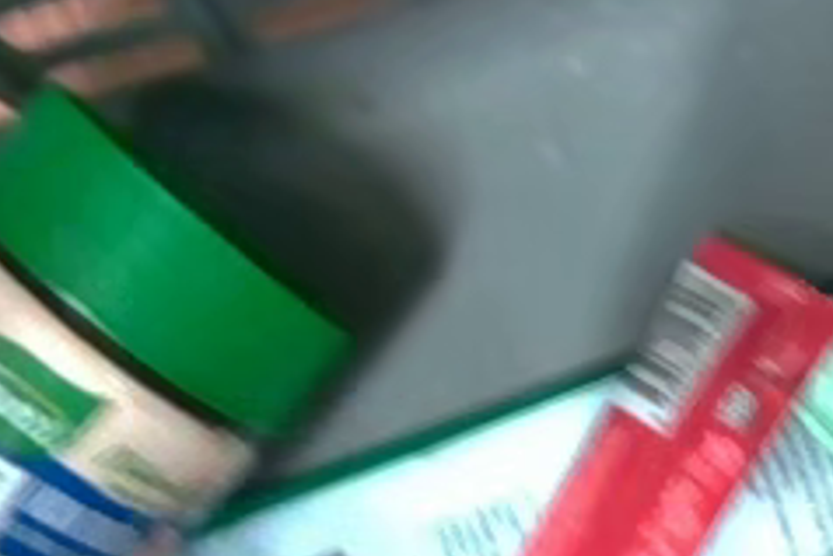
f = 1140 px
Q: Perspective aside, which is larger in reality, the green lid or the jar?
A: the jar
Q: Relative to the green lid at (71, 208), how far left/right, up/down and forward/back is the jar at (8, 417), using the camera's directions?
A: left by 0.008 metres, then down by 0.030 metres, then back by 0.003 metres
